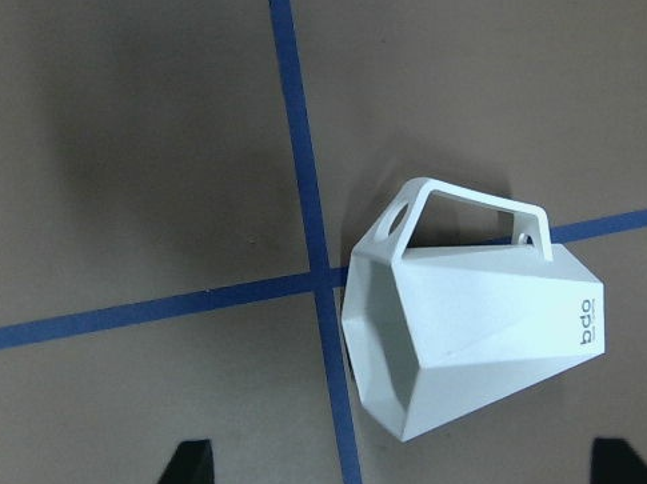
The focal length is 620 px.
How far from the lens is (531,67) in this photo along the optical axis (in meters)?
0.317

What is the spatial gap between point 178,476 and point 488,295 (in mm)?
163

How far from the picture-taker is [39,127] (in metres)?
0.278

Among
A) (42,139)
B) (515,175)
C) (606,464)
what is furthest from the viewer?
(515,175)

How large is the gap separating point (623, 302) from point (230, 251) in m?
0.224

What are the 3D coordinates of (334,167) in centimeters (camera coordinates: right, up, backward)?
(0.5, 3.7, -30.4)

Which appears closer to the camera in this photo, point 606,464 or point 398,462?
point 606,464

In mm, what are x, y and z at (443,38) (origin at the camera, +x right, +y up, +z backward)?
(61, 103, -306)

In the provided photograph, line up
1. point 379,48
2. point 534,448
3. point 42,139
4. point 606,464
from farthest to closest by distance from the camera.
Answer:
point 534,448 > point 379,48 > point 42,139 > point 606,464

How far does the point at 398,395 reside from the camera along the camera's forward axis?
0.872ft

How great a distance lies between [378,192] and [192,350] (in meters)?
0.119

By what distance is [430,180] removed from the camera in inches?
10.53

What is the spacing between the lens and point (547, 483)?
351 mm

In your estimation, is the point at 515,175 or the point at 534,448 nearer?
the point at 515,175

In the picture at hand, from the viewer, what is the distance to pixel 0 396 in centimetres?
29.0

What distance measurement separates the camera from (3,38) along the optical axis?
0.888 feet

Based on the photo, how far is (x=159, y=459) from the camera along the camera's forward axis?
307mm

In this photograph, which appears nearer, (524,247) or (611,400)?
(524,247)

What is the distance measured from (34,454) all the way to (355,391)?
15.4 cm

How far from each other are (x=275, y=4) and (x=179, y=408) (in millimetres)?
199

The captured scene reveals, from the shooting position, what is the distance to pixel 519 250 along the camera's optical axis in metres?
0.286

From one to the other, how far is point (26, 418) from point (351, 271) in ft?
0.536

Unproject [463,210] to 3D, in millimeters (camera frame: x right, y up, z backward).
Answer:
(73, 17, -320)
